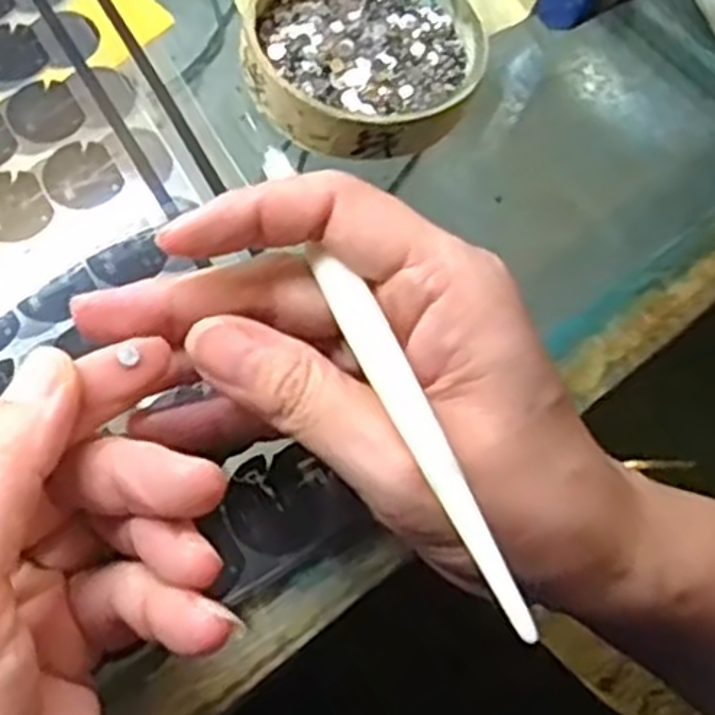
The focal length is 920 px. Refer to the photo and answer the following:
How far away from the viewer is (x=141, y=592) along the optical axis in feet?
0.667

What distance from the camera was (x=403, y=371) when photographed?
0.689ft

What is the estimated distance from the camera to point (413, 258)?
0.713ft

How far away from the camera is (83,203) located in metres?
0.279

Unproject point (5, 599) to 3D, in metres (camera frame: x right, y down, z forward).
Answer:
(-0.067, 0.045, 0.178)

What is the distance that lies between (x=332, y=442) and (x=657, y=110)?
43.8 cm

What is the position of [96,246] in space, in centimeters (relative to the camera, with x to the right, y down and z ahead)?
(-8.0, -3.4, 27.4)

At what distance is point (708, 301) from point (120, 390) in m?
0.201

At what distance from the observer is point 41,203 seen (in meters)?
0.276

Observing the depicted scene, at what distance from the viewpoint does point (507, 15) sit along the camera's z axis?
0.349m

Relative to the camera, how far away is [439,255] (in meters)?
0.216

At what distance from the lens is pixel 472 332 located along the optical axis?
0.214m

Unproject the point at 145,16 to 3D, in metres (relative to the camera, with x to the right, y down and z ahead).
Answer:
(-0.077, -0.124, 0.313)

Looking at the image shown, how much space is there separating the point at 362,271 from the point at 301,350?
0.024 m

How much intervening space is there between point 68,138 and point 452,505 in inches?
6.98

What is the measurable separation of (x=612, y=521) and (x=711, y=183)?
0.390 metres

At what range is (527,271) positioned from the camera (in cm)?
51.3
